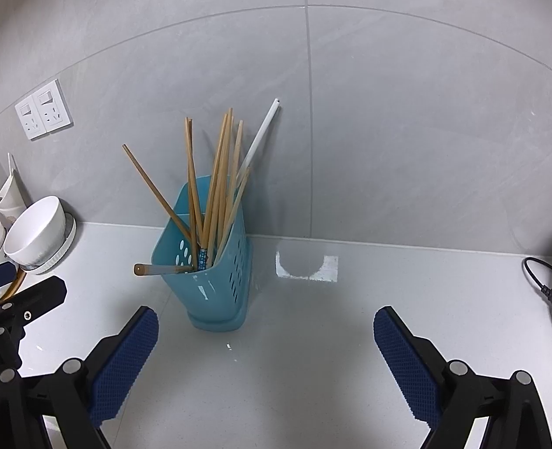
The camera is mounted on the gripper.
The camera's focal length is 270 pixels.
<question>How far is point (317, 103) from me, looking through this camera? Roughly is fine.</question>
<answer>278 mm</answer>
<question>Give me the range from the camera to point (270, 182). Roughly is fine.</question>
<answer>367 mm</answer>
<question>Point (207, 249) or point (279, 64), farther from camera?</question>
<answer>point (207, 249)</answer>
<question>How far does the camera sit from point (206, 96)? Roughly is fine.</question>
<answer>289 mm</answer>
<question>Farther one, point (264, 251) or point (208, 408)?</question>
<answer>point (264, 251)</answer>
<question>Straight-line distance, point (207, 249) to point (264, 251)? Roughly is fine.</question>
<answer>139 mm</answer>
